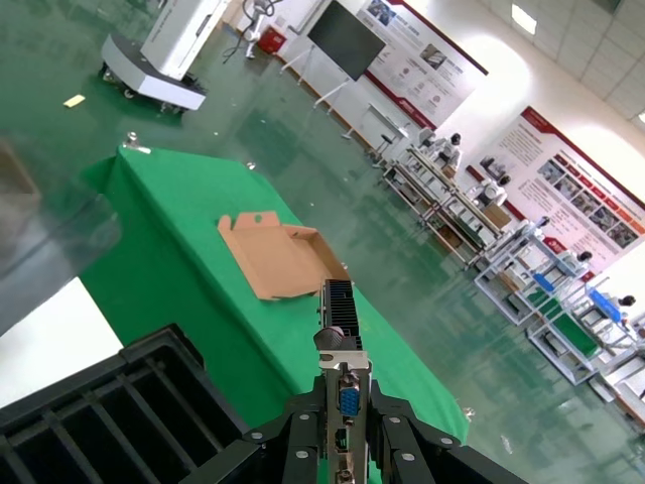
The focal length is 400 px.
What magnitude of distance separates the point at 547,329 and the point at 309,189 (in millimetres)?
5018

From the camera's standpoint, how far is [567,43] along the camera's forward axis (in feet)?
22.182

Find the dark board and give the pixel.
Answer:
(340, 304)

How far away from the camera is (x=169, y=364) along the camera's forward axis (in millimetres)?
465

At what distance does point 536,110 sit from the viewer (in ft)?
25.460

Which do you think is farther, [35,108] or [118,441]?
[35,108]

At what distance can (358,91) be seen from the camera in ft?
28.460

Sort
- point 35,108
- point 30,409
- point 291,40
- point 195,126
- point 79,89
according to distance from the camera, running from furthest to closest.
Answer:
point 291,40
point 195,126
point 79,89
point 35,108
point 30,409

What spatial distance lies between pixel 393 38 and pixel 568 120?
3942 mm

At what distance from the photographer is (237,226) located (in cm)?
109.3

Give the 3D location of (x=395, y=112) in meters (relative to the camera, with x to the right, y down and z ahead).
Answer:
(1.558, -2.906, 8.669)

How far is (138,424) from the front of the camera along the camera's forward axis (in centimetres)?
41.6

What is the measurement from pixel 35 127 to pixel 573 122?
8606 mm

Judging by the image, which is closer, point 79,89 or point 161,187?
point 161,187

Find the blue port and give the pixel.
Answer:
(348, 400)

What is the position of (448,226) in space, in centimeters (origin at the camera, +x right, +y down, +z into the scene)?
(219.5, -32.2, 697.5)

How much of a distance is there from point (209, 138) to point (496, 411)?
3.577 metres

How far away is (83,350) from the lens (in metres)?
0.551

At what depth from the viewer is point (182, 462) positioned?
406 millimetres
